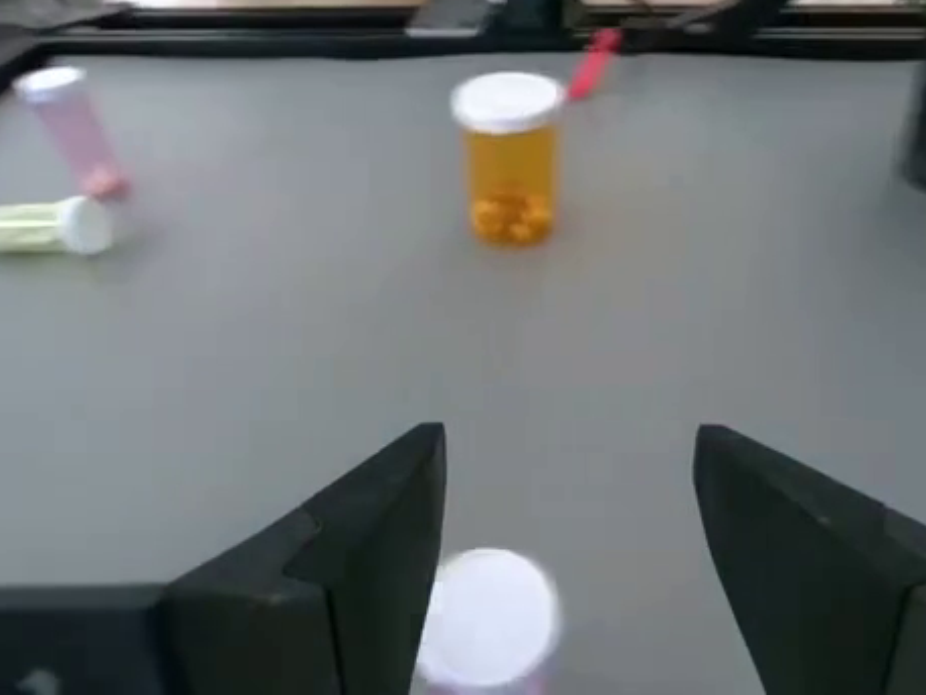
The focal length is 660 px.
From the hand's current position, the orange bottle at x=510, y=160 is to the left.
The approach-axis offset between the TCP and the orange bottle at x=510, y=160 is 19 centimeters.
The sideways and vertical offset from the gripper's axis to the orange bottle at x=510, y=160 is 1 centimeter to the left and 3 centimeters up.
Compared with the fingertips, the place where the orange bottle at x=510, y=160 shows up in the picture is higher.
